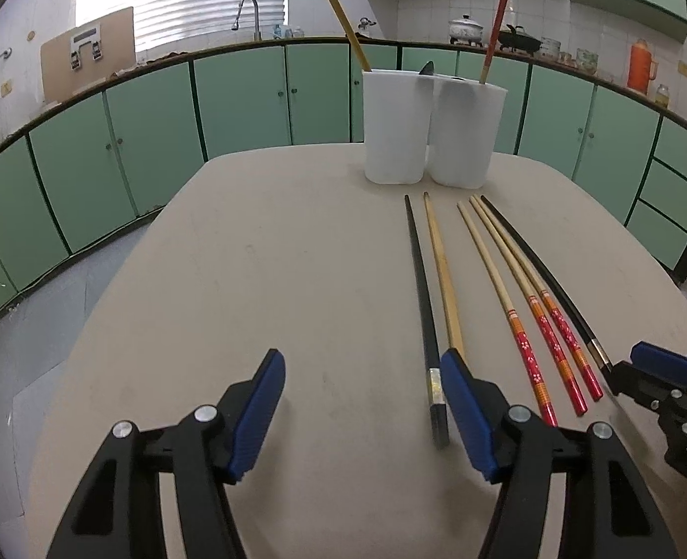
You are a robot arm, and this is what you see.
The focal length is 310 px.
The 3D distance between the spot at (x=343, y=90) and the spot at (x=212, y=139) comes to 84.0 cm.
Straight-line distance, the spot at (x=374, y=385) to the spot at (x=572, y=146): 165.0 cm.
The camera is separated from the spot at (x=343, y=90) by 159.9 cm.
